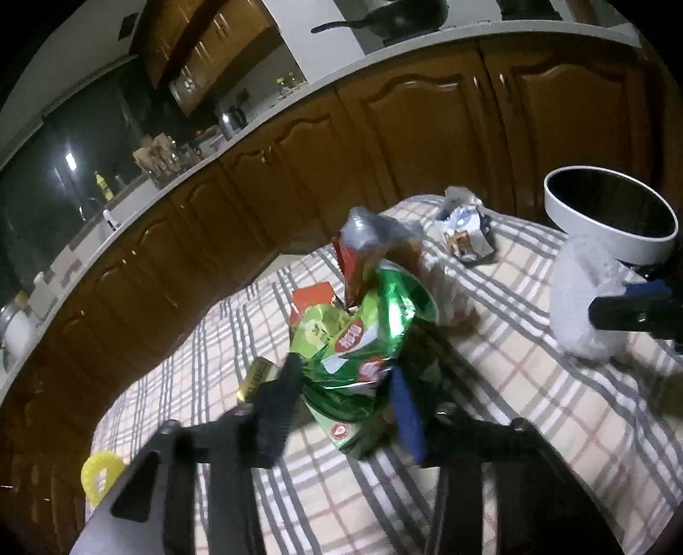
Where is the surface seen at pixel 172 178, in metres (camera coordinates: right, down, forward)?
(-1.118, -0.741, 1.306)

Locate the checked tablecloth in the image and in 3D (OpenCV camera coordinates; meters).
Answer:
(512, 406), at (0.110, 0.075, 0.144)

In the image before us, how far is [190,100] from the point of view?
124.4cm

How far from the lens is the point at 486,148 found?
22.67 inches

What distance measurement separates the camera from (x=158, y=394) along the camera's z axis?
35.1 cm

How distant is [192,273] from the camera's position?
3.992ft

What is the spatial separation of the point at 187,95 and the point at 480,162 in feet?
6.303

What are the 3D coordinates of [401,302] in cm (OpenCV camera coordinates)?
(2.3, 0.3, 11.8)

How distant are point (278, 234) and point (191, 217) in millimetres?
502

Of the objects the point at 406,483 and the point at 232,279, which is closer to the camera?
the point at 406,483

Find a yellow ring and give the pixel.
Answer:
(100, 474)

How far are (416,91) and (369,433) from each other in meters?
0.770

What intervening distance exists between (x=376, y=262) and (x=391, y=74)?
726 millimetres

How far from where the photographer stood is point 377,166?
2.706 feet

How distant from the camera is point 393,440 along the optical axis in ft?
0.541

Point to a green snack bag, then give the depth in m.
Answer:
[363, 342], 0.120 m

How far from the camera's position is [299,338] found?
8.86 inches

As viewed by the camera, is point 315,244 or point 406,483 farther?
point 315,244

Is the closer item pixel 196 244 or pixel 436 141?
pixel 436 141

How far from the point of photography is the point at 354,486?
150 mm
